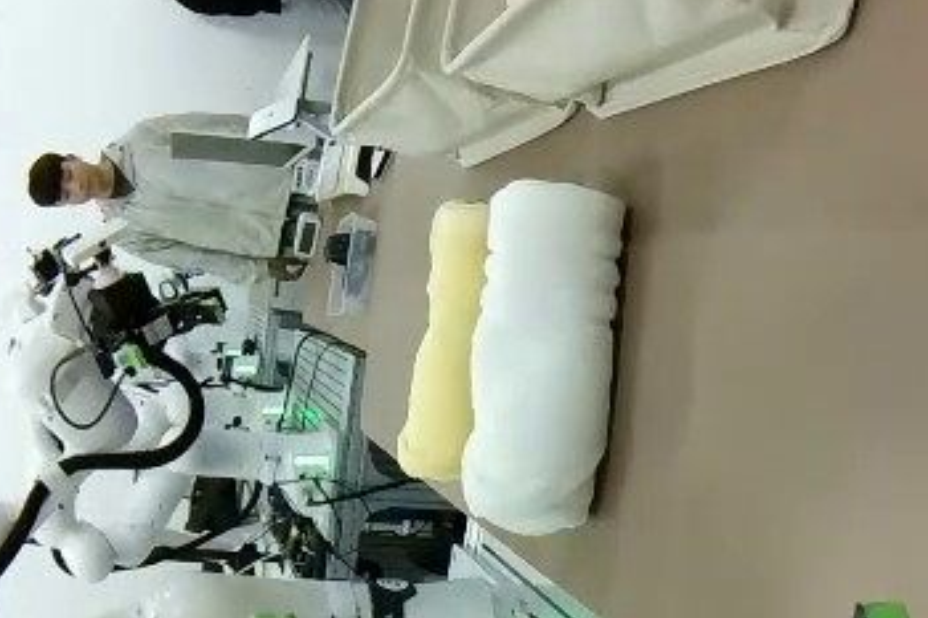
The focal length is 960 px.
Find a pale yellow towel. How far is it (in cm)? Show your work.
Pixel: (438, 407)
Edge pixels: (428, 479), (471, 201)
Size in the image = √((471 − 428)² + (479 − 201)²) = 281 px
Actual size ≈ 20.8 cm
Distance = focal length × actual size ÷ size in the image = 960 × 20.8 ÷ 281 = 71.1 cm
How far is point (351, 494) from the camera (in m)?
2.078
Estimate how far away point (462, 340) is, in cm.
69.7
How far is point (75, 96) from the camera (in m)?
4.599
